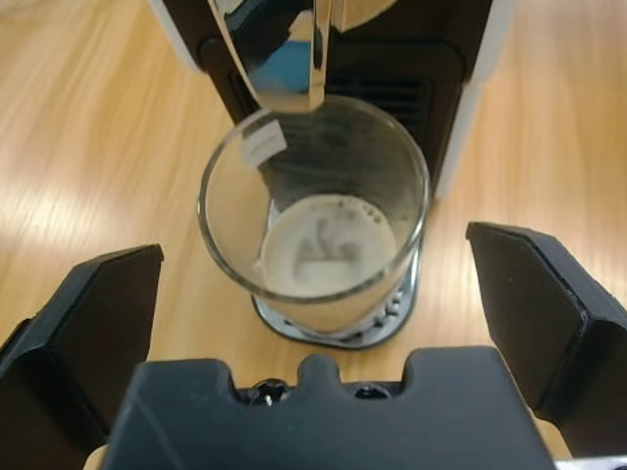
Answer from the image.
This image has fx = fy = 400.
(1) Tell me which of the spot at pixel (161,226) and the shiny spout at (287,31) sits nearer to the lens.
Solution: The shiny spout at (287,31).
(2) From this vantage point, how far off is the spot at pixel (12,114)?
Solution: About 319 mm.
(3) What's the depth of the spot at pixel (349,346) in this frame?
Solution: About 184 mm.
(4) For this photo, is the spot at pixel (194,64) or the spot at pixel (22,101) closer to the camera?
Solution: The spot at pixel (194,64).
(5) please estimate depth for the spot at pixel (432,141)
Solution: About 155 mm.
